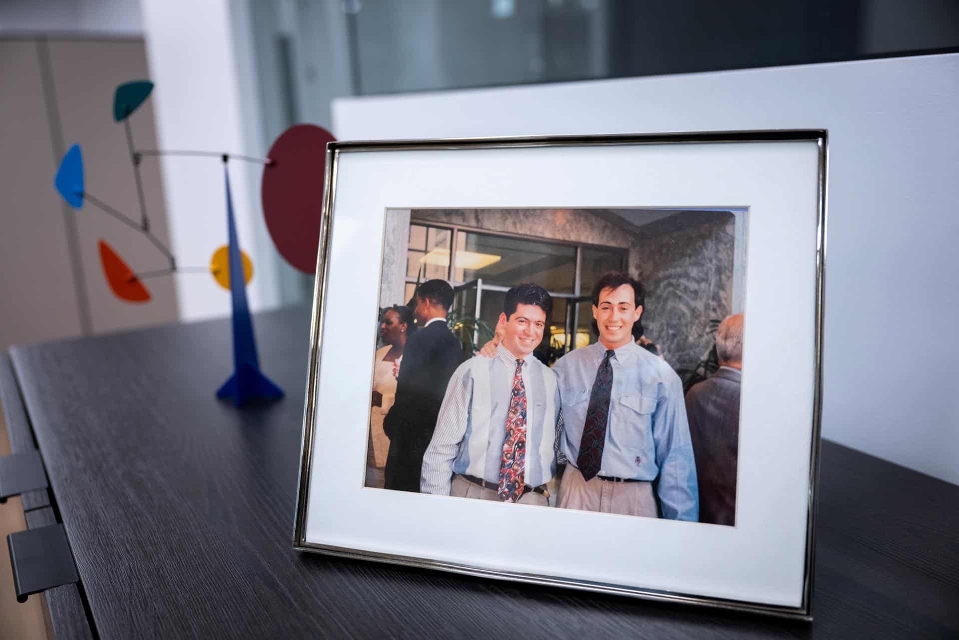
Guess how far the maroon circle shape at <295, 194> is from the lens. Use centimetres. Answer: About 57.6 cm.
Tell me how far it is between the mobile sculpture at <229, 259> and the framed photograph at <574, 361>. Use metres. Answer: Roughly 0.347 m.
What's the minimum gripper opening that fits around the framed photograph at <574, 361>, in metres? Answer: About 0.262 m, judging by the image.
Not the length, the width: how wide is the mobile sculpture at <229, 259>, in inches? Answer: Just about 10.4 in.
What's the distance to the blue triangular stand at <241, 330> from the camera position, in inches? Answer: 24.3 in.
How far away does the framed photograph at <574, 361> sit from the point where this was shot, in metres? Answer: The camera is 0.372 m from the framed photograph at <574, 361>.
